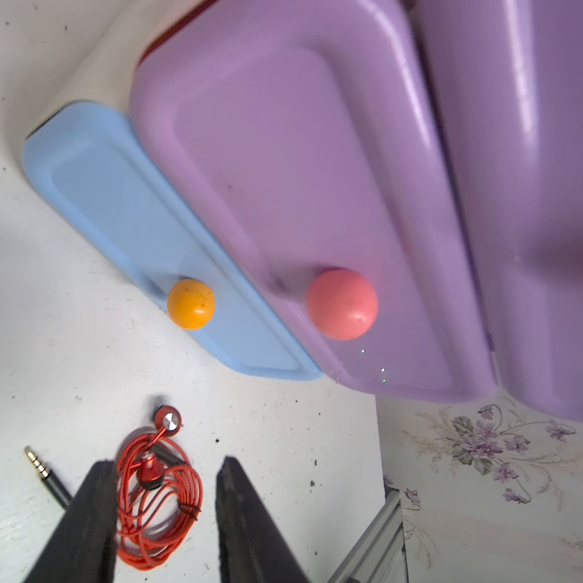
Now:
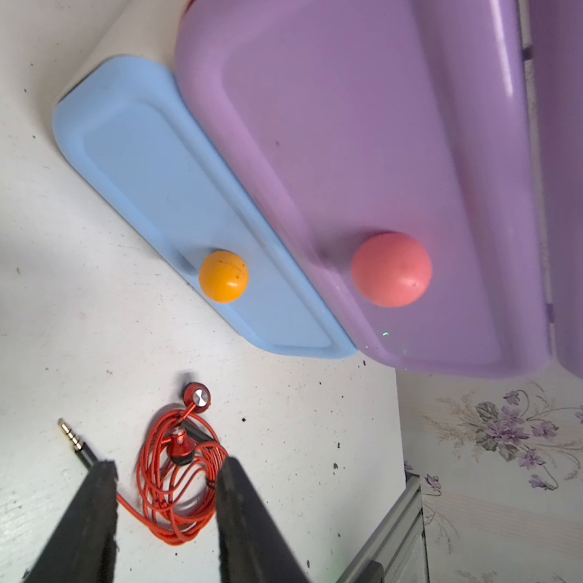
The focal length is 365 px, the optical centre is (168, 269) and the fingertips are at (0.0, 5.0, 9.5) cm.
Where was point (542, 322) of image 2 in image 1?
[485, 351]
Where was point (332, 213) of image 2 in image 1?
[286, 249]
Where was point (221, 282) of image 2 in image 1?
[188, 309]
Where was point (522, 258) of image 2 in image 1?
[463, 295]
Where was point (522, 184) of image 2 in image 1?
[451, 231]
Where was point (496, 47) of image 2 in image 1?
[412, 114]
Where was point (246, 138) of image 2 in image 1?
[203, 180]
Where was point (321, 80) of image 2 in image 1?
[267, 133]
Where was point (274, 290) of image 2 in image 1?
[241, 316]
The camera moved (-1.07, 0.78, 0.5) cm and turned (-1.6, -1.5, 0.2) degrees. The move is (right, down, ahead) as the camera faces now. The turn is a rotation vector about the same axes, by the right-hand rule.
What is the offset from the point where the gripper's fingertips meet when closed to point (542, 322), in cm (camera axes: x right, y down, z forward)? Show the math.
In image 1: (485, 351)
Lens distortion: small
Without the rotation = (485, 351) rotated by (1.6, 1.5, -0.2) degrees = (500, 341)
Parallax in x = 500 - 542 = -42 px
Pixels from centre = 500 - 168 = 332 px
Depth = (focal length × move right - pixels from centre × move ahead) / parallax = (365 × (-1.07) - 332 × 0.5) / (-42) = (-390.55 - 166) / (-42) = -556.55 / (-42) = 13.3 cm
Right of the camera = (x - centre x) × depth / focal length = (542 - 168) × 13.3 / 365 = 13.6 cm
Down from the camera = (y - centre y) × depth / focal length = (322 - 269) × 13.3 / 365 = 1.9 cm
From the fingertips = (right, down, depth) - fingertips = (13.6, 1.9, 13.3) - (0.0, 5.0, 9.5) = (13.6, -3.1, 3.8) cm
Between the fingers? no
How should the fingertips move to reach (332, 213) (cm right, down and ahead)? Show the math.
In image 1: (286, 249)
Lens distortion: small
Without the rotation = (286, 249) rotated by (1.6, 1.5, -0.2) degrees = (297, 238)
Parallax in x = 297 - 332 = -35 px
Pixels from centre = 297 - 168 = 129 px
Depth = (focal length × move right - pixels from centre × move ahead) / parallax = (365 × (-1.07) - 129 × 0.5) / (-35) = (-390.55 - 64.5) / (-35) = -455.05 / (-35) = 13.0 cm
Right of the camera = (x - centre x) × depth / focal length = (332 - 168) × 13.0 / 365 = 5.8 cm
Down from the camera = (y - centre y) × depth / focal length = (213 - 269) × 13.0 / 365 = -2.0 cm
From the fingertips = (right, down, depth) - fingertips = (5.8, -2.0, 13.0) - (0.0, 5.0, 9.5) = (5.8, -7.0, 3.5) cm
Between the fingers? no
